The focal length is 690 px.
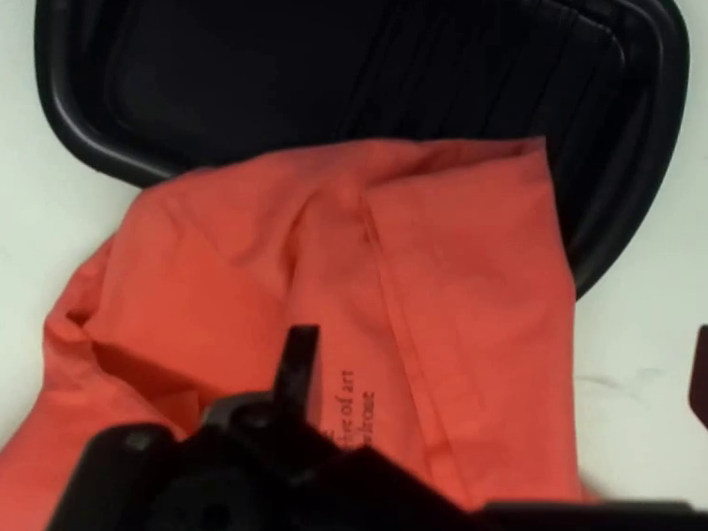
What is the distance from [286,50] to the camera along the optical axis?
293 mm

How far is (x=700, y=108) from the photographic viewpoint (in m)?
0.307

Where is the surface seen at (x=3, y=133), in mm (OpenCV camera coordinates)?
(-150, -56, 298)

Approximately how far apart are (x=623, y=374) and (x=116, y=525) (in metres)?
0.294

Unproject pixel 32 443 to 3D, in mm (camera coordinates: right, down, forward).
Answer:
(-142, 79, 308)

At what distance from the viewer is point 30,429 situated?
30.9cm

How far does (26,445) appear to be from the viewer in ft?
1.012

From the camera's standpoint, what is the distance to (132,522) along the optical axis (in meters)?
0.092

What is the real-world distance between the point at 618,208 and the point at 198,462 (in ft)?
0.749

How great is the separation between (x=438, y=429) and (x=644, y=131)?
15.3cm

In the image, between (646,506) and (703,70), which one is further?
(703,70)

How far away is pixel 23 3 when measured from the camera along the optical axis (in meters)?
0.286

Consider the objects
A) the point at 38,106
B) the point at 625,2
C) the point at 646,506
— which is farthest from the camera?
the point at 38,106

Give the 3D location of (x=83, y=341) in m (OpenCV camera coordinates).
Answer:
(-0.120, 0.034, 0.310)

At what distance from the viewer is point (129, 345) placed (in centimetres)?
31.4

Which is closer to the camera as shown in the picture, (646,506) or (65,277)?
(646,506)

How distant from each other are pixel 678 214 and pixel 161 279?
0.238 m

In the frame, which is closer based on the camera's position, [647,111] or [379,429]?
[647,111]

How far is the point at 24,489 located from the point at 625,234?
0.287 metres

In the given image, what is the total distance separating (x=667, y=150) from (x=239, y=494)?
0.783 ft

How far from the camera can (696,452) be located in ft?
1.131

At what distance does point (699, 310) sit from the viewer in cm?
32.8

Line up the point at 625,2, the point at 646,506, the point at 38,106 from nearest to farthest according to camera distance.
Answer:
the point at 646,506, the point at 625,2, the point at 38,106
